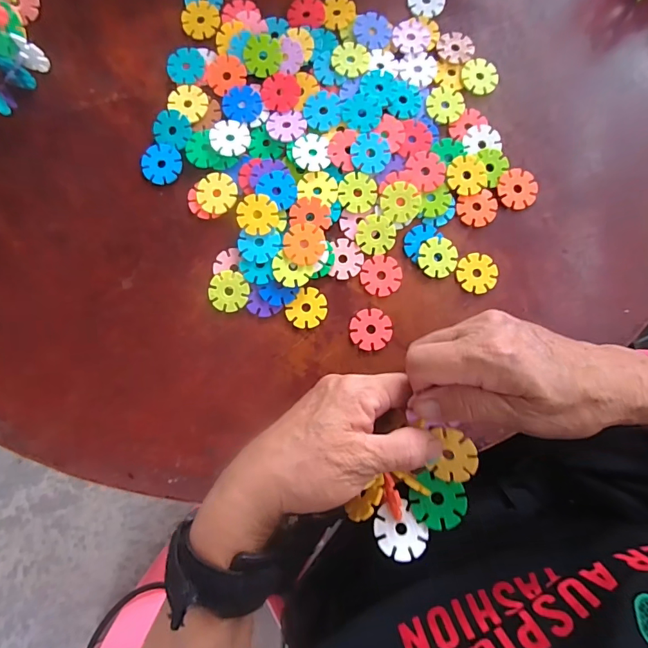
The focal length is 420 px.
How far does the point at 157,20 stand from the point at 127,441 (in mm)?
344

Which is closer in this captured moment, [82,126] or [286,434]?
[286,434]

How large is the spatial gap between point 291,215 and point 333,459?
191 mm

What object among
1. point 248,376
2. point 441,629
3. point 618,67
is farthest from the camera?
point 618,67

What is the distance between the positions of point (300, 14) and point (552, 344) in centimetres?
33.2

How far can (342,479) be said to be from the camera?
0.214 metres

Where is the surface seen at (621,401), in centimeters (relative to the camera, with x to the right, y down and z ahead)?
(14.9, 3.9, 21.1)

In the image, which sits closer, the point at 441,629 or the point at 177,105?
the point at 441,629

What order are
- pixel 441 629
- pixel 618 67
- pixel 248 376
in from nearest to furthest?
pixel 441 629 < pixel 248 376 < pixel 618 67

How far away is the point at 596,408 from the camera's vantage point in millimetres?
210

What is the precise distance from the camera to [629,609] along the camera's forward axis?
18.1cm

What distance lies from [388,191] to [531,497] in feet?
0.840

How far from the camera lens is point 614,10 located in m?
0.356

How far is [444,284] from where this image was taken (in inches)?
12.98

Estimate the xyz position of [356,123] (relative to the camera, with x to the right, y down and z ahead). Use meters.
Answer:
(0.026, -0.159, 0.330)

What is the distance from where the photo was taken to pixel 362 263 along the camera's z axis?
33.0 cm

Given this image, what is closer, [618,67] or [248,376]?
[248,376]

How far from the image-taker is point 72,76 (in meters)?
0.344

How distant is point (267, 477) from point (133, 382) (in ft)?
0.521

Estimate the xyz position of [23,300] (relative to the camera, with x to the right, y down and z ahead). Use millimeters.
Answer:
(-229, -18, 321)

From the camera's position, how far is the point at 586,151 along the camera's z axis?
1.120 ft

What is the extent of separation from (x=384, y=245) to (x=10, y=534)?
92.9 cm

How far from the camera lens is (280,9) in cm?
35.0
